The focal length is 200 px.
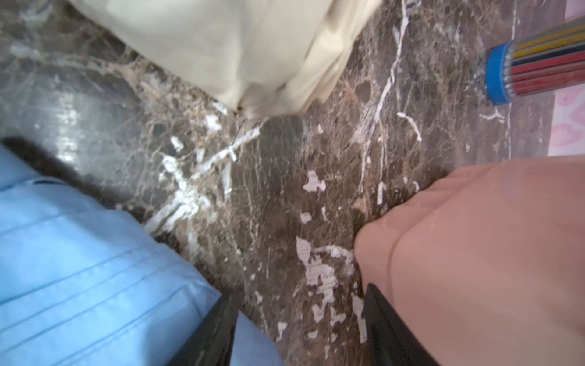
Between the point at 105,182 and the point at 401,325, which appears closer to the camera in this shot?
the point at 401,325

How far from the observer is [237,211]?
0.409 feet

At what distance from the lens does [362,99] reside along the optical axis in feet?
0.534

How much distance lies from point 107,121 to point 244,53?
8.0 cm

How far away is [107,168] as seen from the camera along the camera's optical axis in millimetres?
96

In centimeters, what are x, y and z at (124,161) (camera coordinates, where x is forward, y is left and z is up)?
(9.8, 8.0, 1.0)

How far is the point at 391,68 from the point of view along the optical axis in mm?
175

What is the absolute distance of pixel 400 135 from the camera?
0.614 feet

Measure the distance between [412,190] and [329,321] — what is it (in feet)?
0.446

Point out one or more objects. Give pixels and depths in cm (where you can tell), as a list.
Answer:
- pink wall (567, 127)
- pleated light blue umbrella (82, 269): 6.8 cm
- peach-pink storage box (491, 259)
- blue-ended pencil tube (538, 66)
- blurred cream umbrella (241, 47): 5.8 cm

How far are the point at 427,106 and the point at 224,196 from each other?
207 mm

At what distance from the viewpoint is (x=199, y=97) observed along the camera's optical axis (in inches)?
4.36

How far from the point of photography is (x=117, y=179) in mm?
98

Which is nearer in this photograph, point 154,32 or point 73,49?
point 154,32

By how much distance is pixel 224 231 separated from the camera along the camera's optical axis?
12.2 cm

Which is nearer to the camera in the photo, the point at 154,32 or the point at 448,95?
the point at 154,32

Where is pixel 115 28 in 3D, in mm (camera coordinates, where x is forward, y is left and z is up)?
(72, 62, 51)

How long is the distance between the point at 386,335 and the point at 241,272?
0.086m
